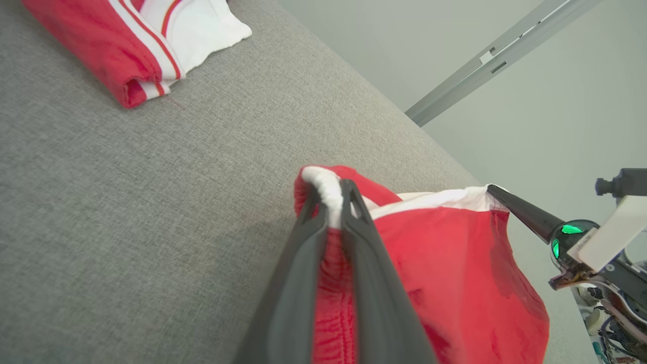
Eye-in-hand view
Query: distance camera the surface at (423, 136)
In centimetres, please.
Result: About 38.8 centimetres
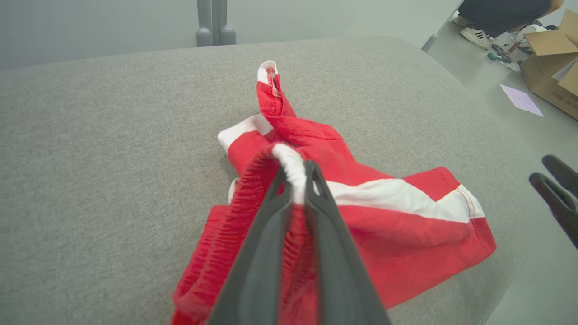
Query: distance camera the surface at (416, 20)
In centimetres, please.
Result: About 87.3 centimetres
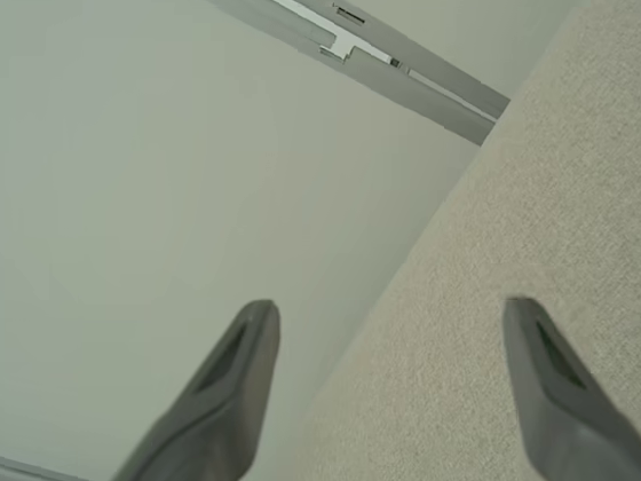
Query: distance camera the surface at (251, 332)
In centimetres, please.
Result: About 10.0 centimetres
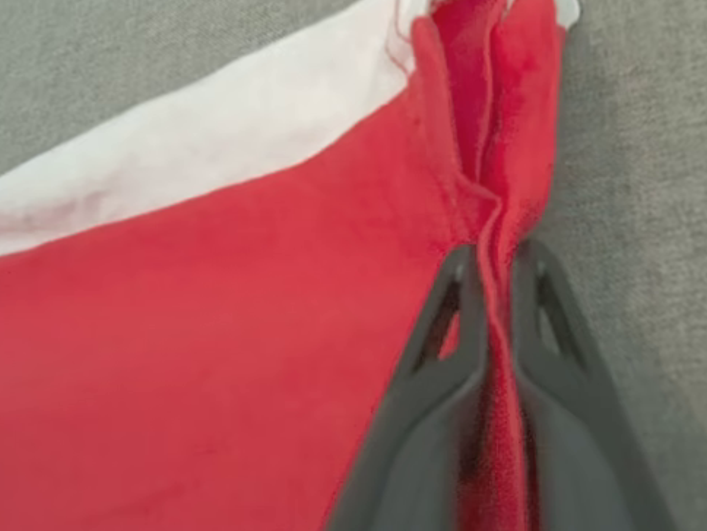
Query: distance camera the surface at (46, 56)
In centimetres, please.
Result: About 25.1 centimetres
